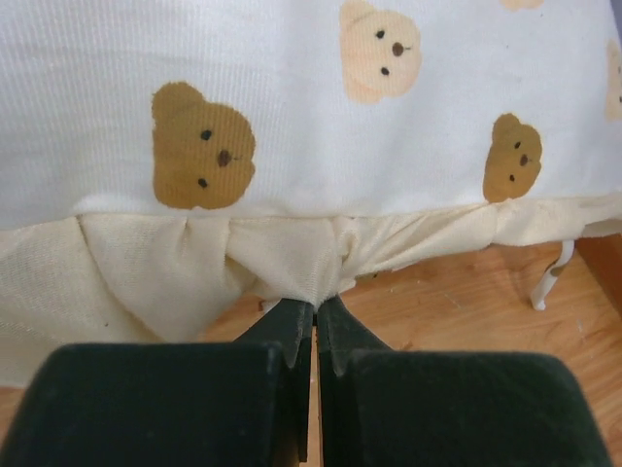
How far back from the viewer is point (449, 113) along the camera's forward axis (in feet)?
0.496

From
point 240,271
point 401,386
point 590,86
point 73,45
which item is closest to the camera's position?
point 401,386

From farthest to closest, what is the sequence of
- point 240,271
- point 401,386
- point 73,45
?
point 240,271, point 73,45, point 401,386

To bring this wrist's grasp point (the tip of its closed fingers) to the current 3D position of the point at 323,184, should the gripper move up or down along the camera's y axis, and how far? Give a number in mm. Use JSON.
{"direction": "up", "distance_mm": 36}

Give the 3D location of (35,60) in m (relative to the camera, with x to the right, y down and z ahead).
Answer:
(-0.069, -0.043, 0.092)

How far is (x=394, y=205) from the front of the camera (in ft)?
0.481

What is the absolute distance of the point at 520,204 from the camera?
17.6 cm

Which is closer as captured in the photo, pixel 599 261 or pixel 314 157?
pixel 314 157

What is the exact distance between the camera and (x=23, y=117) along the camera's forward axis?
95 millimetres

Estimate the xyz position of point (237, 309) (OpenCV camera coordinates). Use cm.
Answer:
(-5.8, 5.3, 27.6)

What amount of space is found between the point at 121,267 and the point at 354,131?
0.286 feet

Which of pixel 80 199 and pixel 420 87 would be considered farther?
pixel 420 87

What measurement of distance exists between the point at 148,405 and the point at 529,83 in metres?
0.191

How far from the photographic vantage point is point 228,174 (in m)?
0.118

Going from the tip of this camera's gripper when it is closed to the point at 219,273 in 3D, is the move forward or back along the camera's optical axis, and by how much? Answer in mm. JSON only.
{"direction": "back", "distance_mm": 29}

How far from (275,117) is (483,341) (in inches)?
12.20

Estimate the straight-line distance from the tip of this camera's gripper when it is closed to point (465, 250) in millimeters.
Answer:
67

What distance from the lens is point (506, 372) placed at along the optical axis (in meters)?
0.033

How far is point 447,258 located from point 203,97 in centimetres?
29.9

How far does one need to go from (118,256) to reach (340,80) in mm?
91

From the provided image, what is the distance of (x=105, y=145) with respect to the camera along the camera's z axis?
10.5 cm

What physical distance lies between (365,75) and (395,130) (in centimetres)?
2.3

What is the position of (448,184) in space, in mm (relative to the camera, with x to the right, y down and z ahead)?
(55, -22, 157)

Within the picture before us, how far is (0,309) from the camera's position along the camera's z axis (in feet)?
0.348

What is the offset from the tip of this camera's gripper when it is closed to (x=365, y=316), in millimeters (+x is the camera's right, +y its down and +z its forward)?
(41, 47, 161)

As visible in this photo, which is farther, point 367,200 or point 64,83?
point 367,200

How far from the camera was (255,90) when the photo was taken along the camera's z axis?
114 mm
